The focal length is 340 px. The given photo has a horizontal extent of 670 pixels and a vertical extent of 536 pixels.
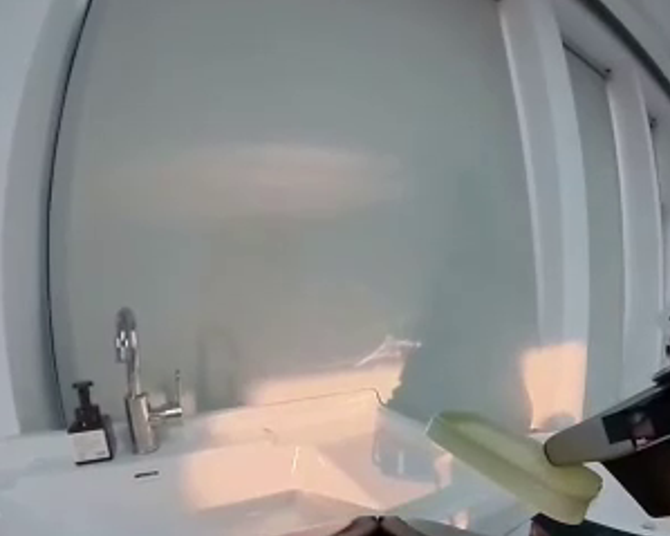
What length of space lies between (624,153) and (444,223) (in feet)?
5.321

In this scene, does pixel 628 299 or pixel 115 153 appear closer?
pixel 115 153

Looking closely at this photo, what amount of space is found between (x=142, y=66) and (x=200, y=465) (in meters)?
0.966

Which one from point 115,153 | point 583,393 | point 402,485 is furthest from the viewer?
point 583,393

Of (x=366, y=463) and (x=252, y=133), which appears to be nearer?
(x=366, y=463)

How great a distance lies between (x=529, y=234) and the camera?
126.0 centimetres

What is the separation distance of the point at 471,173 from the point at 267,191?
0.729m

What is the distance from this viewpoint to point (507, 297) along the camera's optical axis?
3.835 ft

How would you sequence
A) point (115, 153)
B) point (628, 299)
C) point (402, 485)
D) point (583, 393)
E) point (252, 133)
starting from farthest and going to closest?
1. point (628, 299)
2. point (583, 393)
3. point (252, 133)
4. point (115, 153)
5. point (402, 485)

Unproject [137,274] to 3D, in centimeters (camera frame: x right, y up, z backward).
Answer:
(-45.8, -0.1, -75.0)

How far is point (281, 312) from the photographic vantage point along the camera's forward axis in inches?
33.79

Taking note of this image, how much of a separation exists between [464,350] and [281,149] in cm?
84.5

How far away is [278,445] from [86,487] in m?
0.349

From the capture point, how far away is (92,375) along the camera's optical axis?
67.5 cm

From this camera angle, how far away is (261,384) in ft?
2.655

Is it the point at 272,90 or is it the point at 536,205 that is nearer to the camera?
the point at 272,90

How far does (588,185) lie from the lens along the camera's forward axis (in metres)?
1.489

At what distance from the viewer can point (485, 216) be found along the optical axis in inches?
46.11

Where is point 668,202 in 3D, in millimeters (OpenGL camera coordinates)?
(2360, 613, -1819)

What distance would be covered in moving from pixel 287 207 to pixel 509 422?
3.652 feet

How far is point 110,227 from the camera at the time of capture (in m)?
0.743

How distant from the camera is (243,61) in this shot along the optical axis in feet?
3.017

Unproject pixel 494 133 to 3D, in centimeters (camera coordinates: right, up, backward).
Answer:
(60.9, 55.5, -125.3)
